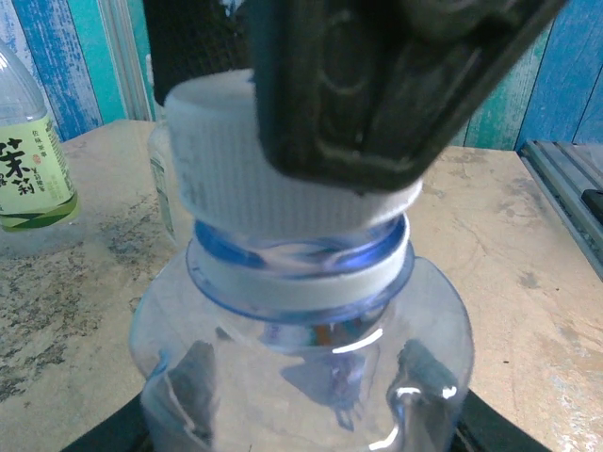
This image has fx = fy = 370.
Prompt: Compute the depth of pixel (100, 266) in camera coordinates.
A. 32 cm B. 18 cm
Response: A.

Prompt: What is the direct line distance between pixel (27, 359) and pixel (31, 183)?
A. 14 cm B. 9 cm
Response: A.

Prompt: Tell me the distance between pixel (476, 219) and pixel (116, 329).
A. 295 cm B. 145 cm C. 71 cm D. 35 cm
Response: D.

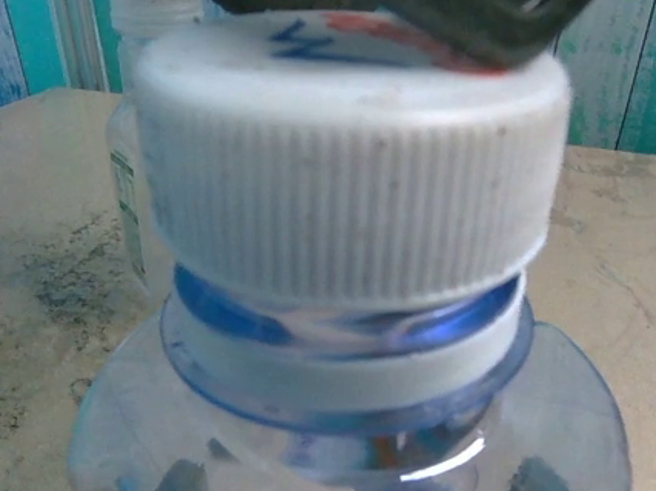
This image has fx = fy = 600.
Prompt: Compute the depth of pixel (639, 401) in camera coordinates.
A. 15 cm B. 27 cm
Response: B.

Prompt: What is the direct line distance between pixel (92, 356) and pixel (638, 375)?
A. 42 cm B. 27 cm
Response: B.

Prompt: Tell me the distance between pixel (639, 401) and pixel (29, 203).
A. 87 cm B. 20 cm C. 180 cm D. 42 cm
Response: D.

